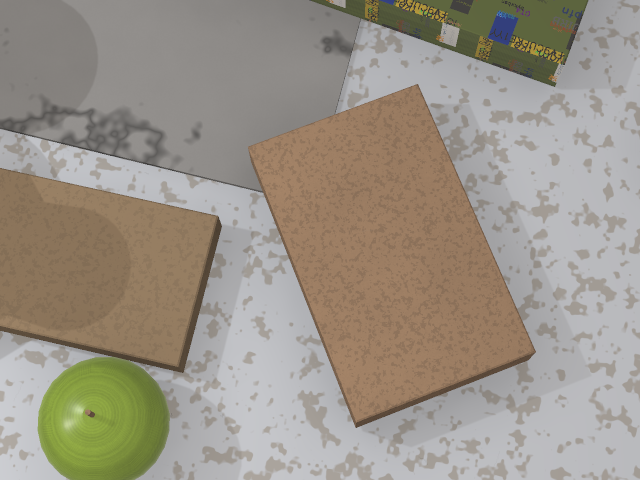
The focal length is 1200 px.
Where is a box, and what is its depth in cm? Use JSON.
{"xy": [389, 255], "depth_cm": 59.0}
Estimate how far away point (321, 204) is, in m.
0.598
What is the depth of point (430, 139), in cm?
60.6
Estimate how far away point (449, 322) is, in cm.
58.1
